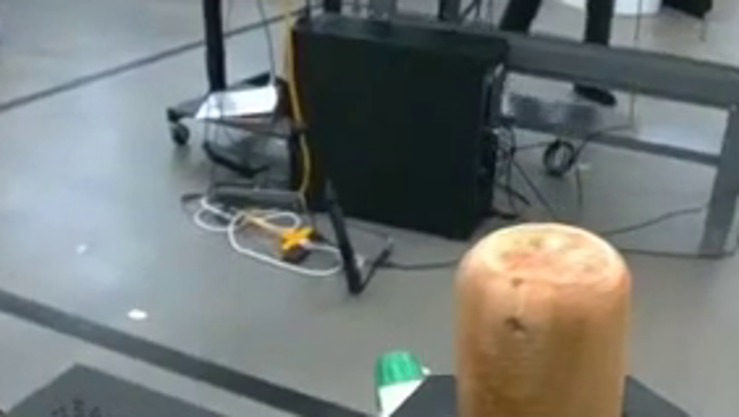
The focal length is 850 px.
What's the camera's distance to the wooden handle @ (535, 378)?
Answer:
0.08 m
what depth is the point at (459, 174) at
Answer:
2.45 m
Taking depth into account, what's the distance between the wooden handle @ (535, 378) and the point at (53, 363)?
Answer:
2.08 m
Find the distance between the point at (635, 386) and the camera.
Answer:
0.10 m
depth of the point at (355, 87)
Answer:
2.42 m
